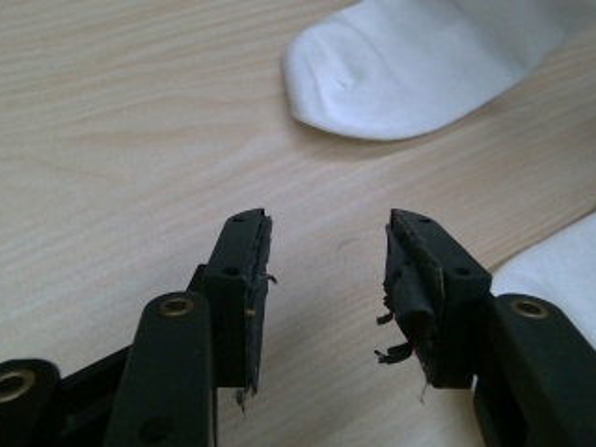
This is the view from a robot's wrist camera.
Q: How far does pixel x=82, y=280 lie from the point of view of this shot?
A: 12.4 centimetres
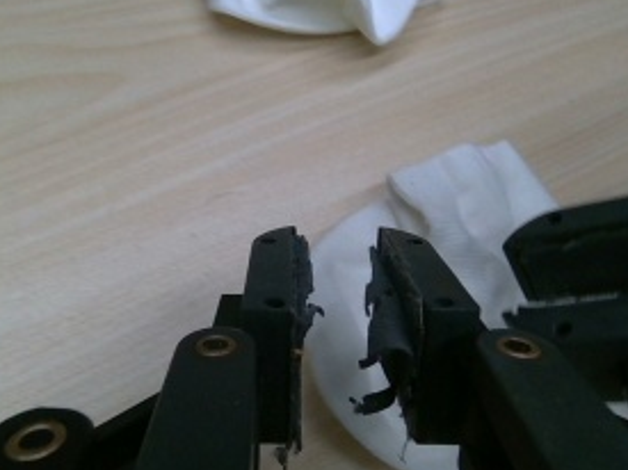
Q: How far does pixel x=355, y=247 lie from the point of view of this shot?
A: 14.5 centimetres
